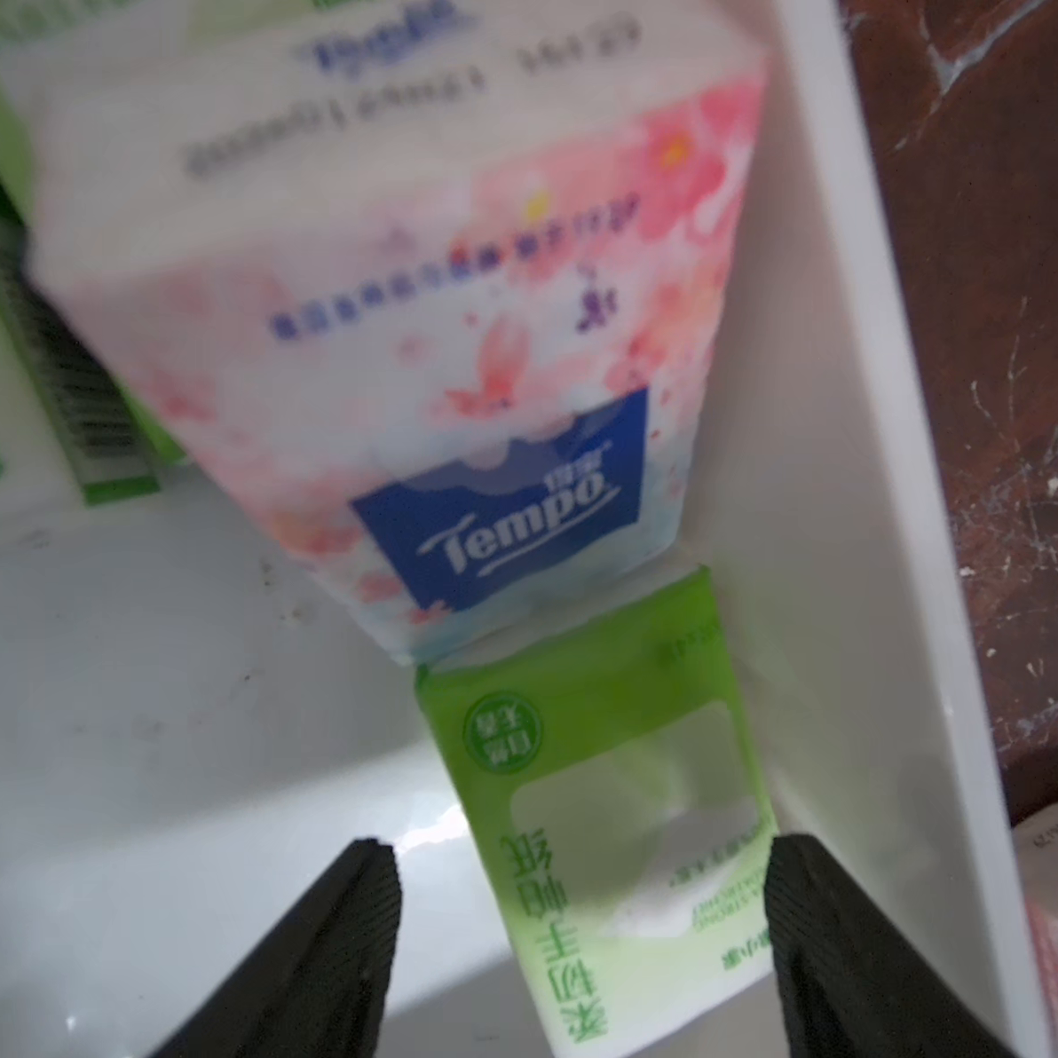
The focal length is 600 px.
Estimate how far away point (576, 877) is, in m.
0.10
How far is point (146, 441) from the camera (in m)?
0.10
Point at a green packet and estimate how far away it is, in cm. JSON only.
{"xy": [594, 738], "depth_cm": 9.4}
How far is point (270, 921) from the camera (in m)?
0.12
